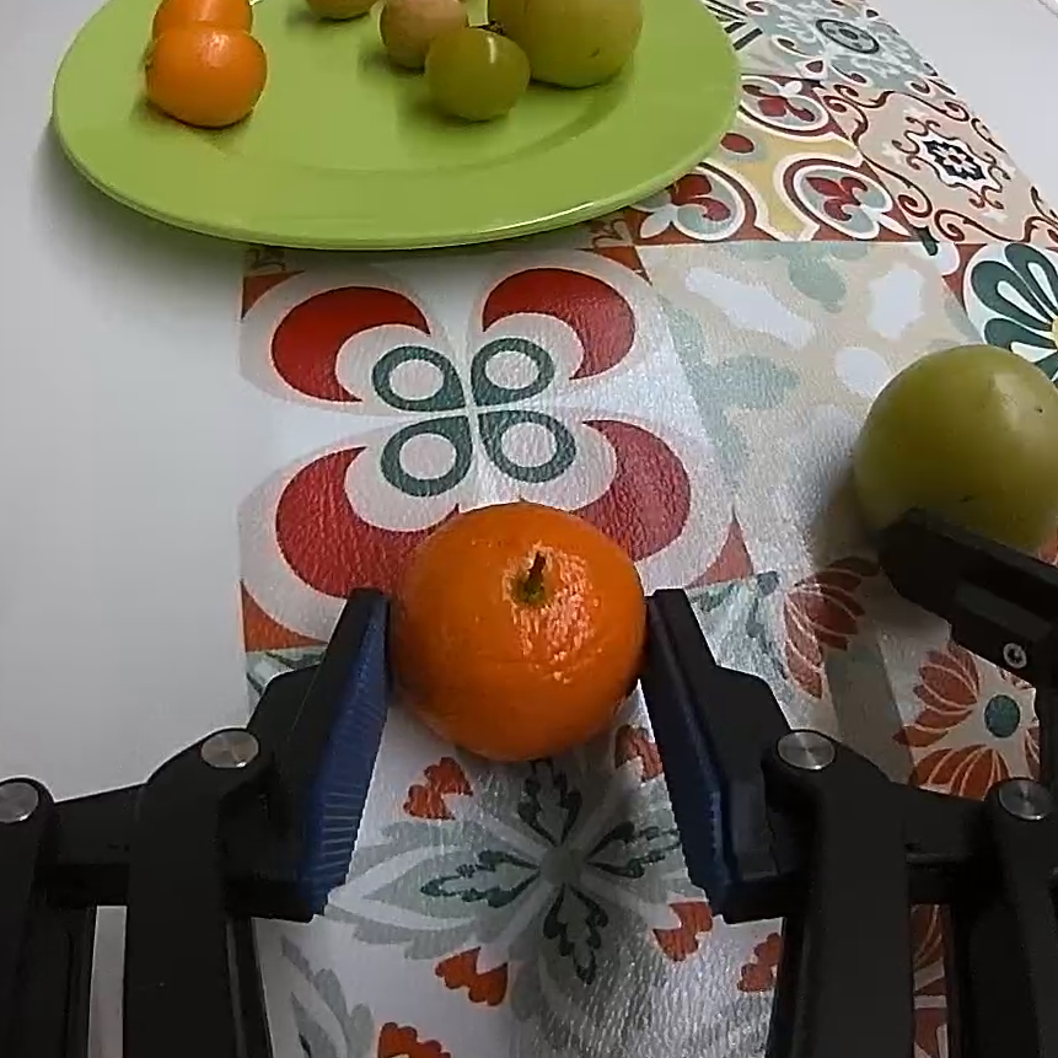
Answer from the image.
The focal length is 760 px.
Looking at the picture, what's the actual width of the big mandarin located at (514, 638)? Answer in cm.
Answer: 3.7 centimetres
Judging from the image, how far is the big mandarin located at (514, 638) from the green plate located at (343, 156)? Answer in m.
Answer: 0.144 metres
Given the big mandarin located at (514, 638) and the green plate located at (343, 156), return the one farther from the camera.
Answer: the green plate
